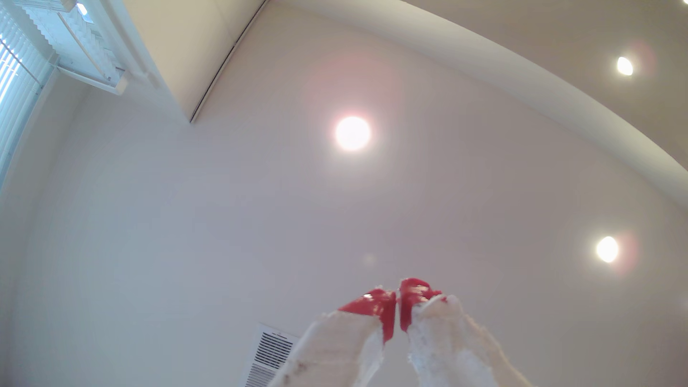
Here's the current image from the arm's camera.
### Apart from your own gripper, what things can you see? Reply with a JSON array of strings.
["ceiling", "ceiling lights", "air vent", "window blinds"]

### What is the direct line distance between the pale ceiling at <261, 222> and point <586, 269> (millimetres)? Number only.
710

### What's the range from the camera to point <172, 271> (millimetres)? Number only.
812

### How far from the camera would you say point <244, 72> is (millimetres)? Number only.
898

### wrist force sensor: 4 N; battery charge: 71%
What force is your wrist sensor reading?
My wrist force sensor reads 4 N.

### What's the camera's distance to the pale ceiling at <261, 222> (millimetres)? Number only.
845

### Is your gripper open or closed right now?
It is almost fully closed, with only a narrow gap between the fingertips.

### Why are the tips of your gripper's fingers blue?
They're red, not blue.

